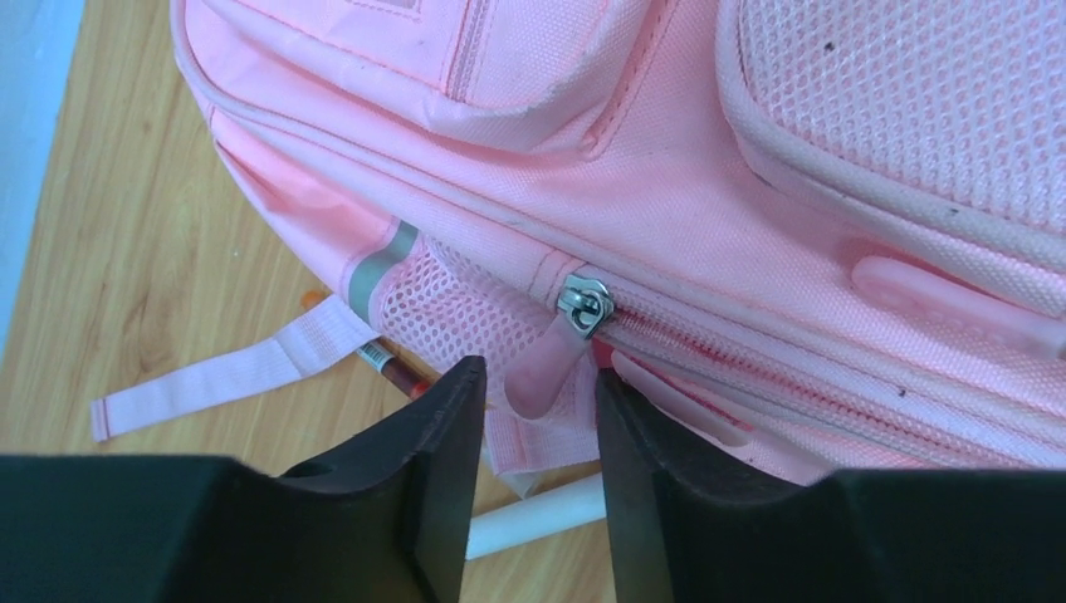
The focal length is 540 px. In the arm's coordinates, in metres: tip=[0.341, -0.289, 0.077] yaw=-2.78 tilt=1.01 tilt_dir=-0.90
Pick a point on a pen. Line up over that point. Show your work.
Pen: pixel (389, 372)
Where the gripper would land: (540, 374)
Offset right in the image ~ -0.098 m
Offset up in the image ~ -0.006 m
Image right, in the arm's axes = (cos(yaw), sin(yaw)) = (cos(-2.78), sin(-2.78)) = (-0.935, -0.354)
Image up, in the arm's axes = (-sin(yaw), cos(yaw)) = (0.354, -0.935)
Move = offset right * image right + offset up * image up = -0.098 * (-0.935, -0.354) + (-0.006) * (0.354, -0.935) = (0.090, 0.040) m
Goal = tip + move = (0.341, -0.289) + (0.090, 0.040) = (0.431, -0.249) m
Length of the move = sqrt(0.090**2 + 0.040**2) = 0.098 m
Lined up to begin with (within 0.02 m)? 0.098 >= 0.02, so no
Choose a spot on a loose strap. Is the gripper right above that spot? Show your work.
Loose strap: pixel (215, 385)
Where the gripper would land: (540, 374)
Offset right in the image ~ -0.225 m
Offset up in the image ~ -0.019 m
Image right, in the arm's axes = (cos(yaw), sin(yaw)) = (cos(-2.78), sin(-2.78)) = (-0.935, -0.354)
Image up, in the arm's axes = (-sin(yaw), cos(yaw)) = (0.354, -0.935)
Move = offset right * image right + offset up * image up = -0.225 * (-0.935, -0.354) + (-0.019) * (0.354, -0.935) = (0.204, 0.097) m
Goal = tip + move = (0.341, -0.289) + (0.204, 0.097) = (0.545, -0.192) m
Length of the move = sqrt(0.204**2 + 0.097**2) = 0.226 m
Lined up (within 0.02 m)? 0.226 >= 0.02, so no
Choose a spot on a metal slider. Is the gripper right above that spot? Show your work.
Metal slider: pixel (585, 305)
Where the gripper would land: (540, 374)
Offset right in the image ~ 0.023 m
Offset up in the image ~ 0.017 m
Image right, in the arm's axes = (cos(yaw), sin(yaw)) = (cos(-2.78), sin(-2.78)) = (-0.935, -0.354)
Image up, in the arm's axes = (-sin(yaw), cos(yaw)) = (0.354, -0.935)
Move = offset right * image right + offset up * image up = 0.023 * (-0.935, -0.354) + 0.017 * (0.354, -0.935) = (-0.015, -0.024) m
Goal = tip + move = (0.341, -0.289) + (-0.015, -0.024) = (0.326, -0.313) m
Length of the move = sqrt((-0.015)**2 + (-0.024)**2) = 0.028 m
Lined up (within 0.02 m)? 0.028 >= 0.02, so no
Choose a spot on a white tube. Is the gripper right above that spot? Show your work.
White tube: pixel (542, 525)
Where the gripper would land: (540, 374)
Offset right in the image ~ -0.025 m
Offset up in the image ~ -0.060 m
Image right, in the arm's axes = (cos(yaw), sin(yaw)) = (cos(-2.78), sin(-2.78)) = (-0.935, -0.354)
Image up, in the arm's axes = (-sin(yaw), cos(yaw)) = (0.354, -0.935)
Move = offset right * image right + offset up * image up = -0.025 * (-0.935, -0.354) + (-0.060) * (0.354, -0.935) = (0.002, 0.065) m
Goal = tip + move = (0.341, -0.289) + (0.002, 0.065) = (0.343, -0.224) m
Length of the move = sqrt(0.002**2 + 0.065**2) = 0.065 m
Lined up (within 0.02 m)? 0.065 >= 0.02, so no
